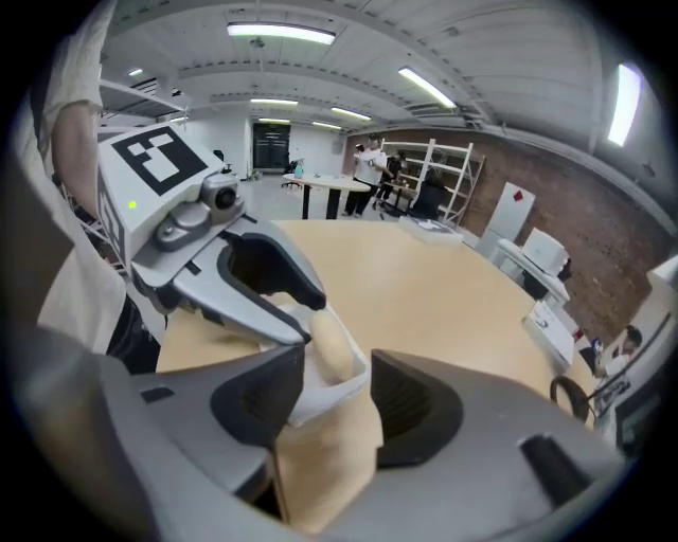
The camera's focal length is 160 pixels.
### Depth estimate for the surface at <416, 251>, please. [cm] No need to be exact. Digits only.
47

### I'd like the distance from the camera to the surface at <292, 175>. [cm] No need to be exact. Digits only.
164

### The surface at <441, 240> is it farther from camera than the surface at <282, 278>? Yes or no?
yes

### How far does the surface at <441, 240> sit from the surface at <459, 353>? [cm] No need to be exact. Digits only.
48

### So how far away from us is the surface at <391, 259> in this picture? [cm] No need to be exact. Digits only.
40

